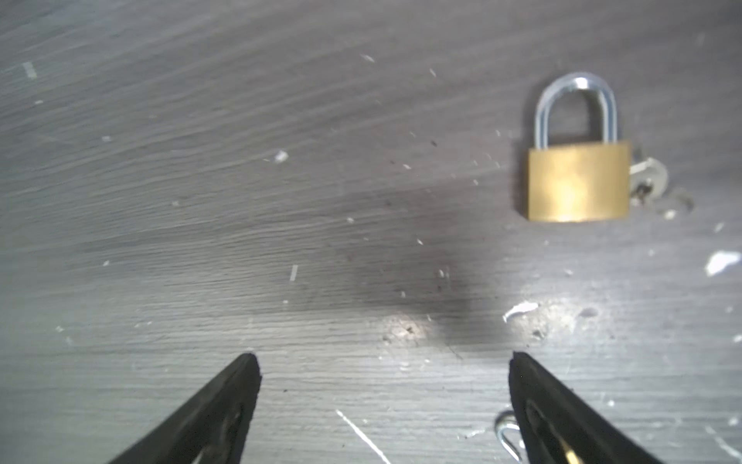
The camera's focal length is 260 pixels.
**Question:** How would the gripper need to translate, in its own coordinates, for its tips to touch the brass padlock seen at column 578, row 181? Answer in a sentence.
**Answer:** For the jaws to reach the brass padlock seen at column 578, row 181, they need to travel 7.7 centimetres to the right, 5.6 centimetres up and 3.4 centimetres forward.

